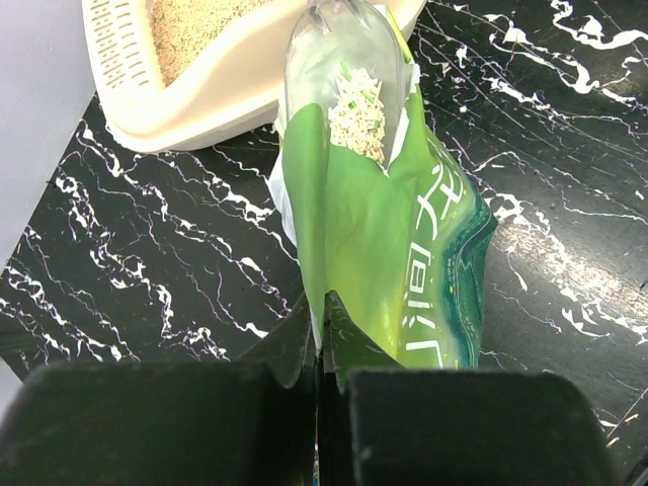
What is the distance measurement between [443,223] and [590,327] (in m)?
0.220

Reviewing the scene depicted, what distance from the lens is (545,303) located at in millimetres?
348

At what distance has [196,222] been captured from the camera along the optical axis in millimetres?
473

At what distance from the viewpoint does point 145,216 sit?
0.500 m

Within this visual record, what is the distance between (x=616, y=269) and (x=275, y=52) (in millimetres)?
338

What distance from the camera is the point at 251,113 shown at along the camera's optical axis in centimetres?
36.5

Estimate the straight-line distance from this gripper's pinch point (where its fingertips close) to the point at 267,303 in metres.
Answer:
0.297

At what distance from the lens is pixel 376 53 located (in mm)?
176

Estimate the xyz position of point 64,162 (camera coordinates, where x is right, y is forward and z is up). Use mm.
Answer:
(-369, 553, 119)

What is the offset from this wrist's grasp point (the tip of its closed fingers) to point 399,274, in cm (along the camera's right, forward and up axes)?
(3.3, 2.0, 0.7)

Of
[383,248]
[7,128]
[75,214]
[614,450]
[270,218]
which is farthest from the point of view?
[75,214]

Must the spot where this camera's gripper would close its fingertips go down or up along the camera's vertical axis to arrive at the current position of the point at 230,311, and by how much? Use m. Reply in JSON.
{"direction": "down", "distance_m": 0.055}

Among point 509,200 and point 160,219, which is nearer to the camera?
point 509,200

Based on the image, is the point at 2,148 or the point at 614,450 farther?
the point at 2,148

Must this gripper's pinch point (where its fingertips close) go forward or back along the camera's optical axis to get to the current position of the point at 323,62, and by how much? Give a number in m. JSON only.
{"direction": "forward", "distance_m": 0.025}

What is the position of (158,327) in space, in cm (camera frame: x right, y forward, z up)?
(-20.5, 48.4, -9.9)

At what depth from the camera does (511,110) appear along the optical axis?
36.5 centimetres

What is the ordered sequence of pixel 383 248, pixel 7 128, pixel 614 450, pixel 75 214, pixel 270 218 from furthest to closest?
pixel 75 214
pixel 7 128
pixel 270 218
pixel 614 450
pixel 383 248

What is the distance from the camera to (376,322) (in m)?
0.160

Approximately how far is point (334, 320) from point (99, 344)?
0.513 meters

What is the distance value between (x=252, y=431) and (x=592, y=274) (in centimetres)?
38.4

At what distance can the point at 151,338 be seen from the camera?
0.487 metres

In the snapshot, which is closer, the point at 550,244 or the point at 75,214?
the point at 550,244

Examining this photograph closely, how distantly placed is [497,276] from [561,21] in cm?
23.9

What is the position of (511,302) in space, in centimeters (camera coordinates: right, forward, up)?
(16.9, 35.6, -5.0)

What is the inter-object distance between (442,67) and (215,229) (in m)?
0.301

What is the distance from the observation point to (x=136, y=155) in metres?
0.510
